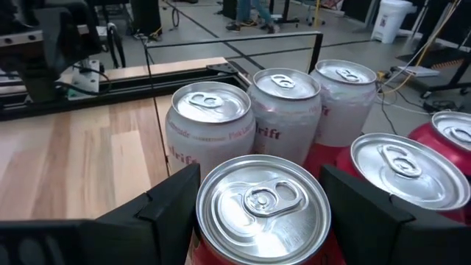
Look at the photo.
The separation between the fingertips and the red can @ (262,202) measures 2 centimetres.
